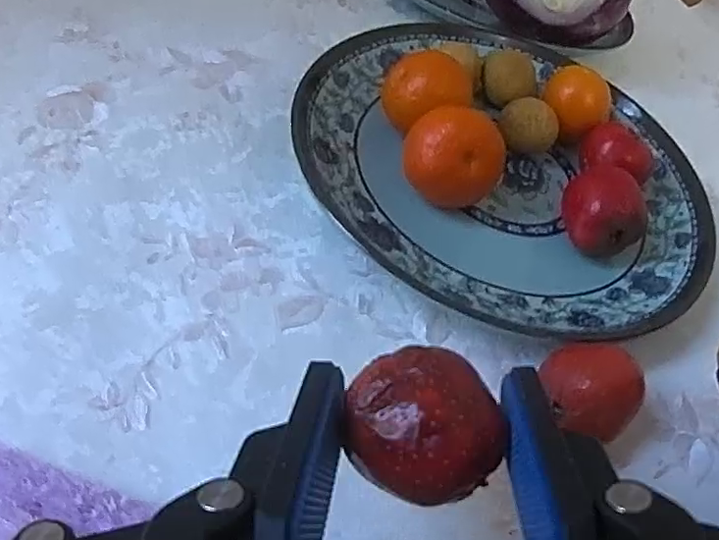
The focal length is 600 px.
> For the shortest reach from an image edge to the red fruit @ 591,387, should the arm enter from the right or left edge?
right
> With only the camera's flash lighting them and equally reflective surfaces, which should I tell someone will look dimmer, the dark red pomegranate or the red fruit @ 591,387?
the red fruit
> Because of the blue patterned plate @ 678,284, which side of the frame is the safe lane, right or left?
left
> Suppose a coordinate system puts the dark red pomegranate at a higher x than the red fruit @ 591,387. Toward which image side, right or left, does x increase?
left
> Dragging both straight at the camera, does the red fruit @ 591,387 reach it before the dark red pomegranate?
no
